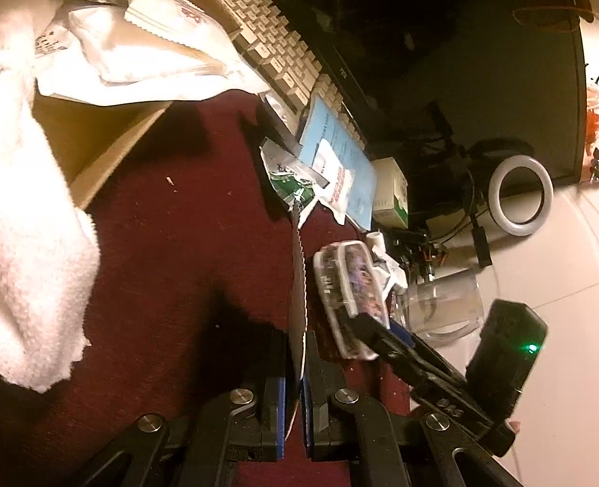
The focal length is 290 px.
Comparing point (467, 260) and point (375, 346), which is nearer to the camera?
point (375, 346)

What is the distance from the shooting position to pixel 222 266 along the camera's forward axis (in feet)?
0.519

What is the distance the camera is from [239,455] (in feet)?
0.193

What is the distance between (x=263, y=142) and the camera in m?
0.224

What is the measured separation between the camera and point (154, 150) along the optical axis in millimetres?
138

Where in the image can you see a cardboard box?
(102, 148)

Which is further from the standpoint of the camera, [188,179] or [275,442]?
[188,179]

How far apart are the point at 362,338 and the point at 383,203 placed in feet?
0.890

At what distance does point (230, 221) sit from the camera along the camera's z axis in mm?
177

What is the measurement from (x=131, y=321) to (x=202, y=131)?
5.19 inches

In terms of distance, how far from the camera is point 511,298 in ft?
1.390

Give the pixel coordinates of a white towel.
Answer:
(2, 224)

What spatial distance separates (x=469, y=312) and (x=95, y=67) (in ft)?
1.621

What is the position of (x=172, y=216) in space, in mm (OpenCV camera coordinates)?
(-63, -14, 137)

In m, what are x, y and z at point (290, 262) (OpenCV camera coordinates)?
(-0.007, 0.014, 0.224)

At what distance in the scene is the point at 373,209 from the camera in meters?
0.427

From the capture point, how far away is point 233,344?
0.473 ft

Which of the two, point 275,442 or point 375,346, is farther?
point 375,346

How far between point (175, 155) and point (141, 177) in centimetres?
3.1
